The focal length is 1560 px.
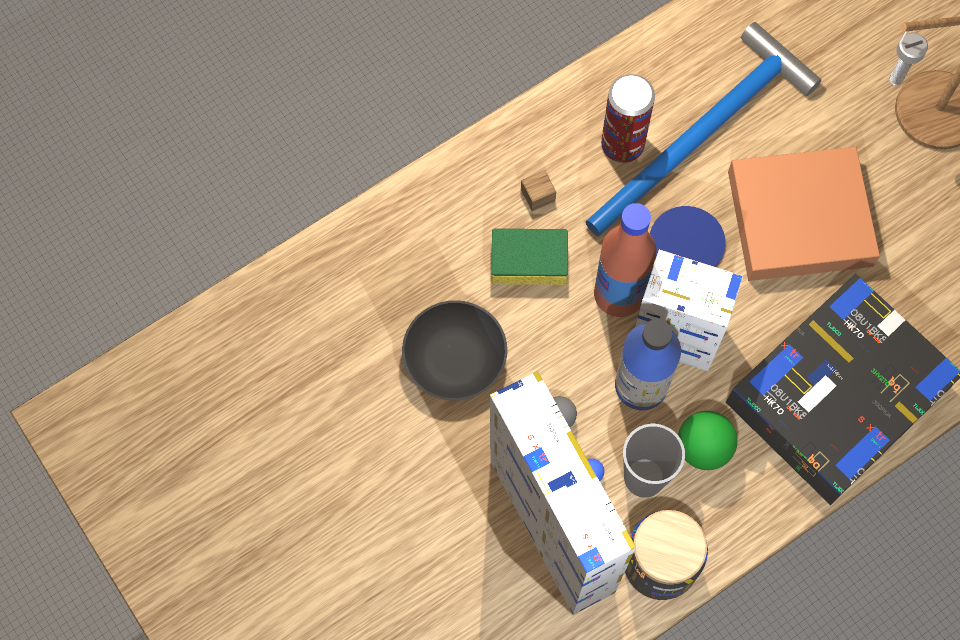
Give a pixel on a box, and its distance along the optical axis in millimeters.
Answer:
(843, 388), 1730 millimeters

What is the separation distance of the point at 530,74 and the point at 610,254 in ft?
4.23

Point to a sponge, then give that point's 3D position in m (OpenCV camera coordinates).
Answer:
[530,256], at (0.059, -0.074, 1.811)

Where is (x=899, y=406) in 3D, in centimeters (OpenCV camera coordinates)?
(46.4, 9.6, 172.3)

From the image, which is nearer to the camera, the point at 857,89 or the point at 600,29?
the point at 857,89

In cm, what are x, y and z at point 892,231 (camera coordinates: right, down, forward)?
(49.1, -10.5, 185.5)

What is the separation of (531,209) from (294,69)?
3.884ft

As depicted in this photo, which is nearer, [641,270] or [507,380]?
[641,270]

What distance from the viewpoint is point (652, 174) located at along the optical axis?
1854 mm

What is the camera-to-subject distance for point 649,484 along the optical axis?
5.422 ft

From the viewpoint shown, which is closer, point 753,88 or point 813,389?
point 813,389

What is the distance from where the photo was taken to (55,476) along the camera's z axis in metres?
1.77

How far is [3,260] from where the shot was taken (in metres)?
2.80

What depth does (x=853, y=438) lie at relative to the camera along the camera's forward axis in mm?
1711

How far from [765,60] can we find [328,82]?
1.19m

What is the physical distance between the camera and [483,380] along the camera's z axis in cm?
178.7

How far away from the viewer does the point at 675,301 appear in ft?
5.44

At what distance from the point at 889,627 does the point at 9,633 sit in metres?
1.46

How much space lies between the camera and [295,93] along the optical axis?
290.5cm
